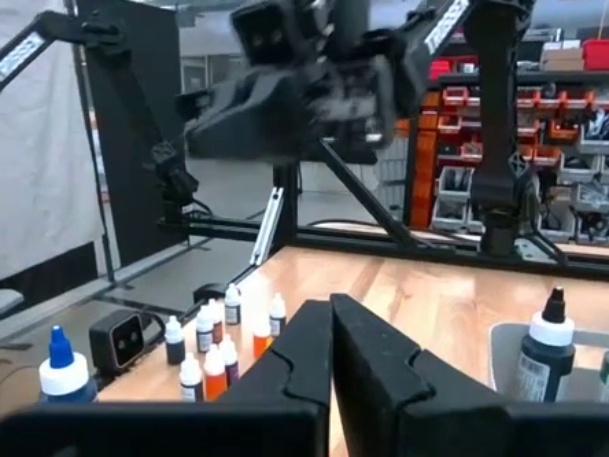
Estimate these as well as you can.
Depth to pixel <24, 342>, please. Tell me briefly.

I'd estimate 6.6 feet.

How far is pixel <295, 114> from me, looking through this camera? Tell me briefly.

Roughly 1.0 feet.

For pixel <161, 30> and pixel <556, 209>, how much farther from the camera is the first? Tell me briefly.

Estimated 2.4 feet.

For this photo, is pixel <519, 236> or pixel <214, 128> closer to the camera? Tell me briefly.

The nearer one is pixel <214, 128>.

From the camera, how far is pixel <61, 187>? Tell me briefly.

The camera is 7.6 feet from pixel <61, 187>.

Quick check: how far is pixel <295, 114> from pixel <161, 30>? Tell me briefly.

approx 9.8 feet

